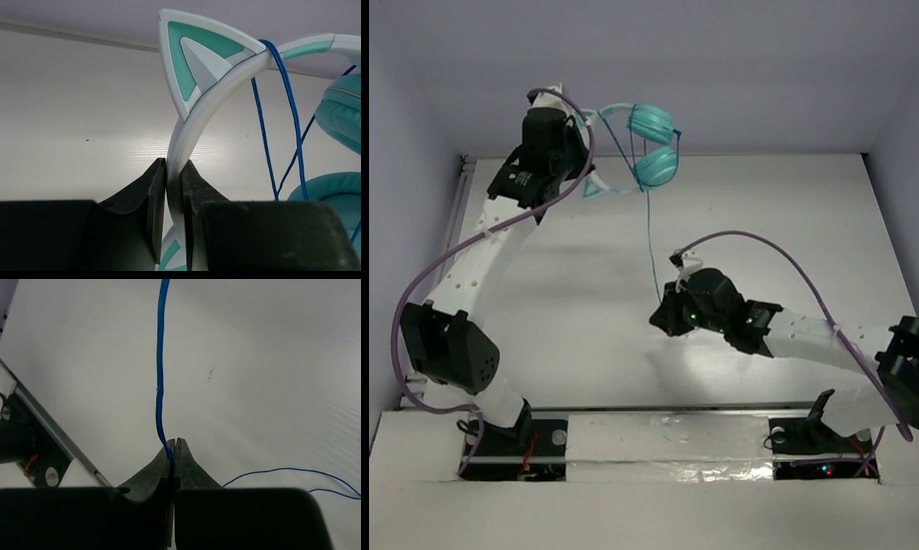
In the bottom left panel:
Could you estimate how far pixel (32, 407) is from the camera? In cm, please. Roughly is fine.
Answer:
41 centimetres
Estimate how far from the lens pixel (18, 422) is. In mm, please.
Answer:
383 millimetres
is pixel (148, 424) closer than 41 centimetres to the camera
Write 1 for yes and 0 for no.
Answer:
1
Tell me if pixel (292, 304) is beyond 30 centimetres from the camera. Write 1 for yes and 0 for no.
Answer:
0
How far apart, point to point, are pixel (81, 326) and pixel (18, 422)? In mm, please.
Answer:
185 millimetres
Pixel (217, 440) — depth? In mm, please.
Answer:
237 millimetres
